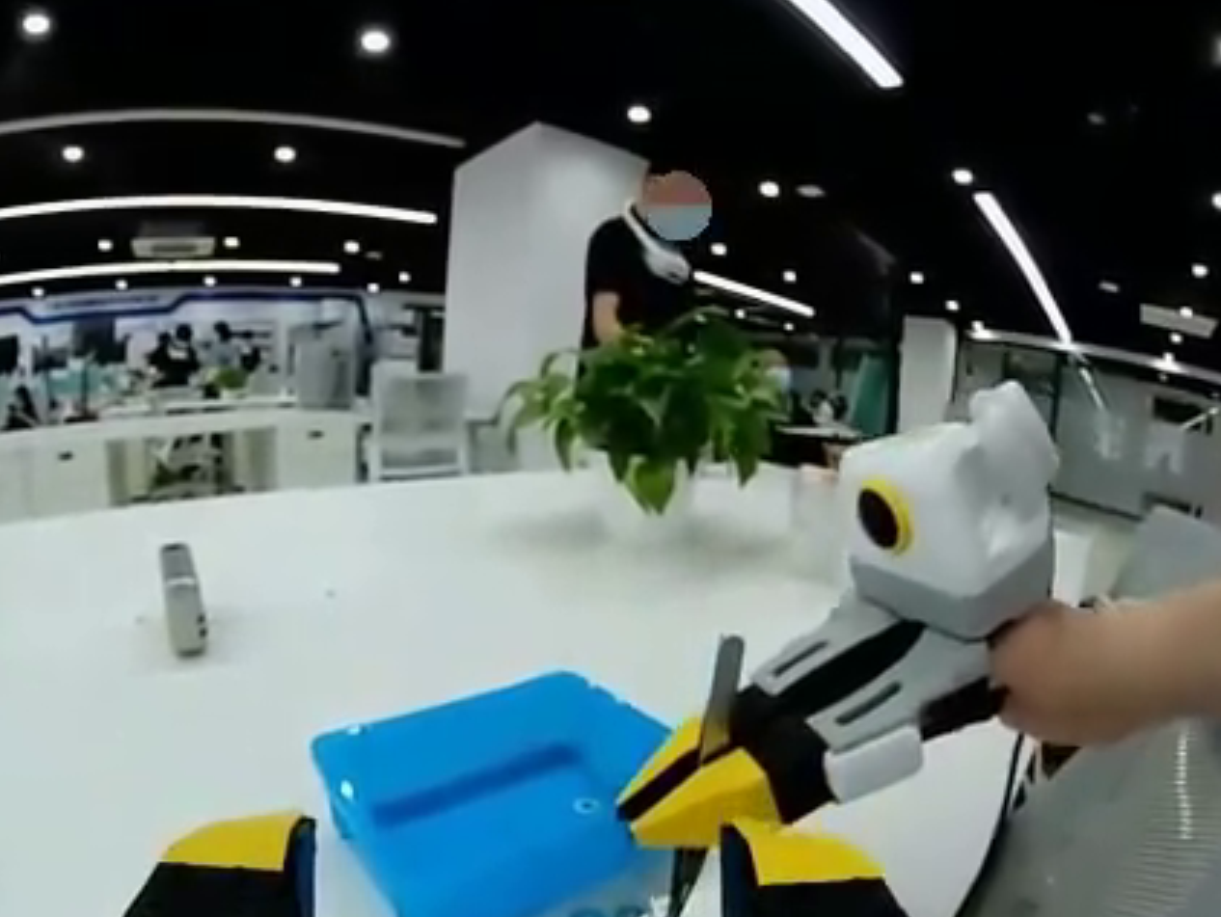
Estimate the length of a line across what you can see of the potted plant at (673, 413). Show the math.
Actual span: about 31.6 cm
Edges: (555, 449), (774, 383)
Span in pixels = sqrt((774 - 555)^2 + (449 - 383)^2) = 229 px
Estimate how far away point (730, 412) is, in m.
0.726
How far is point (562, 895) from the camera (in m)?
0.243
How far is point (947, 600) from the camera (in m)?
0.164
